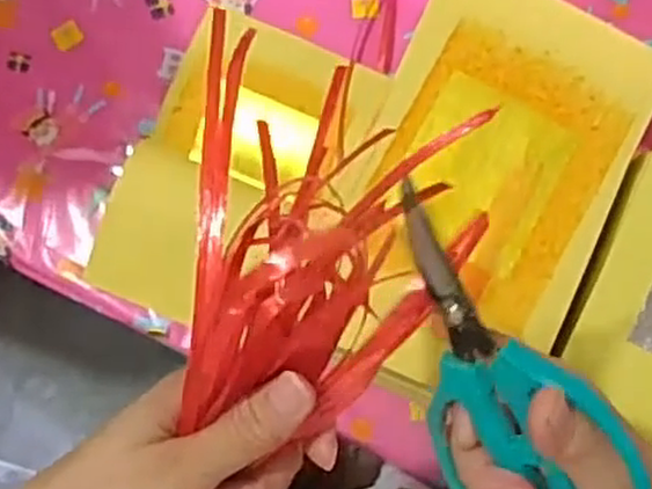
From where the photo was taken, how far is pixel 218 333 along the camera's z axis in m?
0.30

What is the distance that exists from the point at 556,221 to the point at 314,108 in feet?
0.75

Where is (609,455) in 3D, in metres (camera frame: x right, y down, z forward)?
(0.099, 0.074, 0.279)

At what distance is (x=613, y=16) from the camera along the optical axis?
2.153 feet

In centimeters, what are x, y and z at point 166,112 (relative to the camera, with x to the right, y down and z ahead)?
(-11.7, -9.8, 66.7)

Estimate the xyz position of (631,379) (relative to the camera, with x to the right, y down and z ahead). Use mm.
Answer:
(200, 88, 524)

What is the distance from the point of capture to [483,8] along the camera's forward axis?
53.4 centimetres

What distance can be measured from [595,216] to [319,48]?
0.27m

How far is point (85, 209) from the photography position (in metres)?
0.67

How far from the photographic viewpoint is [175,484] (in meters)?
0.29

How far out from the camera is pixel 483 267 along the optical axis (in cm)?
51.1

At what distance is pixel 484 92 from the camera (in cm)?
52.5

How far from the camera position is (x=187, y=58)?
0.67 metres

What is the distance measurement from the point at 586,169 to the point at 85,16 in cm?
40.0

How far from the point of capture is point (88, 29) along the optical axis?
26.74 inches

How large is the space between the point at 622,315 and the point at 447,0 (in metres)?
0.23
